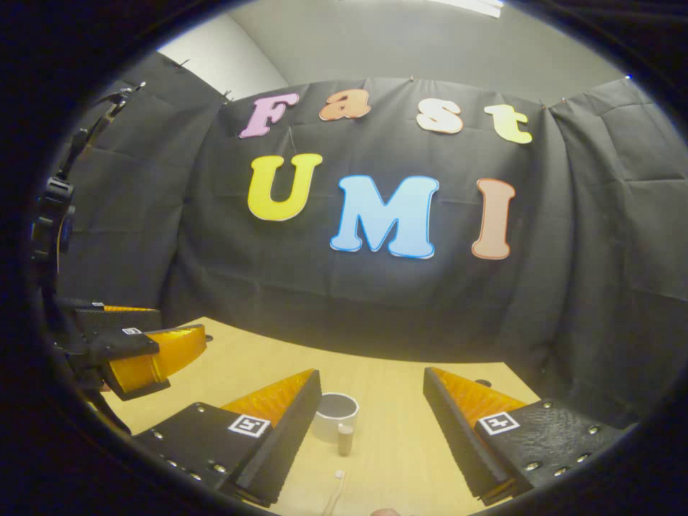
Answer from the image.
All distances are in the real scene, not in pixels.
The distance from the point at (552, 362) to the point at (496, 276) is 45.7 cm.
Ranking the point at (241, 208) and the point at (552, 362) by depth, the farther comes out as the point at (241, 208).
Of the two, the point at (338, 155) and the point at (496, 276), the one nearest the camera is the point at (496, 276).
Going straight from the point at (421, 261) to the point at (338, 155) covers 53.6 cm.
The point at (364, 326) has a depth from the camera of 73.6 cm.
